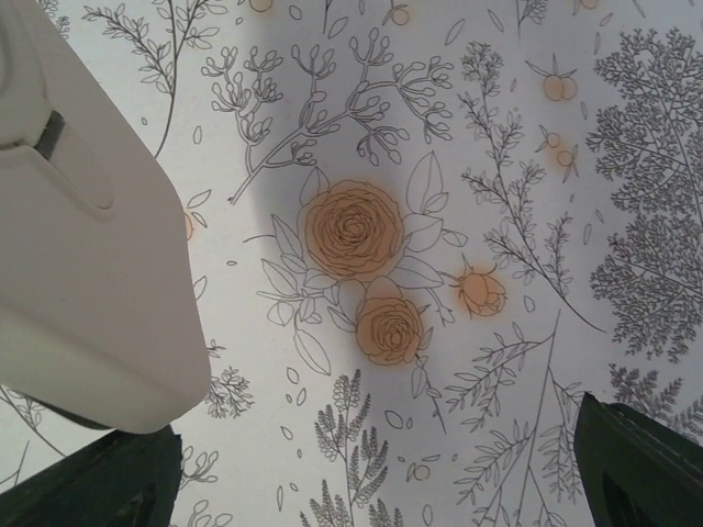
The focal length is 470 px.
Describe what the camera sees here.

A pale surface printed with dark line drawings of plants and a few orange flowers fills most of the view. A smooth cream-colored object with rounded edges juts in from the left. Two dark gripper fingers show at the bottom corners.

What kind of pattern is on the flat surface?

A botanical print of flowers, leaves and branches

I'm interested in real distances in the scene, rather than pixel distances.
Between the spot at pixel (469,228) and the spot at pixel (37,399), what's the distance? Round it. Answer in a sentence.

The Euclidean distance from the spot at pixel (469,228) to the spot at pixel (37,399) measures 0.15 m.

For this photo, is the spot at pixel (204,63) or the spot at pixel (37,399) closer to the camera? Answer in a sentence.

Between the spot at pixel (204,63) and the spot at pixel (37,399), the one closer to the camera is the spot at pixel (37,399).

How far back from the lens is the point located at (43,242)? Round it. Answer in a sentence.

The depth at the point located at (43,242) is 0.07 m.

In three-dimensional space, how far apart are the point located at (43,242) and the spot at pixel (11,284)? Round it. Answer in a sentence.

The point located at (43,242) and the spot at pixel (11,284) are 0.01 m apart.

